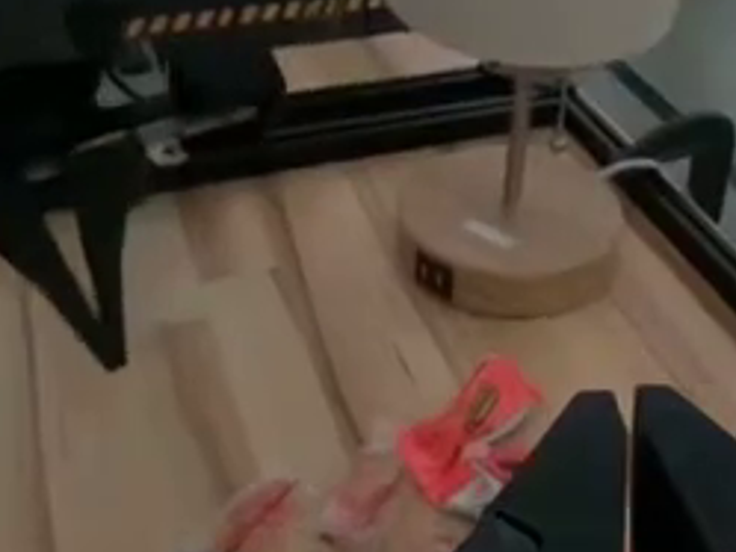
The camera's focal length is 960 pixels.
Question: Given pixel 619,125 and pixel 663,276, return the one closer to the camera.
Answer: Pixel 663,276.

Question: Is it the case that pixel 294,323 lies farther from the camera than pixel 696,1?
Answer: No.

Question: Which is the far one, pixel 69,518 or pixel 462,261?
Answer: Pixel 462,261.

Question: how far apart pixel 639,364 and pixel 69,518
Answer: ~11.9 inches.

Question: Depth estimate for pixel 639,364, please.
Answer: ~20.8 inches.

Question: Quick check: how far is pixel 696,1 from pixel 294,323?
Answer: ~111.3 inches.

